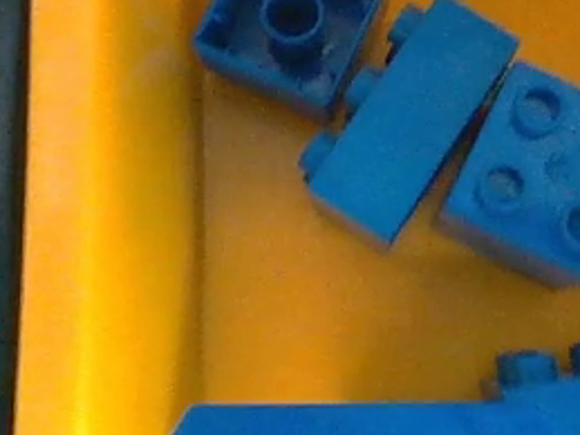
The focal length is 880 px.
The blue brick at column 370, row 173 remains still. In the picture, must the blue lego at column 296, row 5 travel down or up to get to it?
down
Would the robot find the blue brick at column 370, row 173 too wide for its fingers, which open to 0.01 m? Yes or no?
Yes.
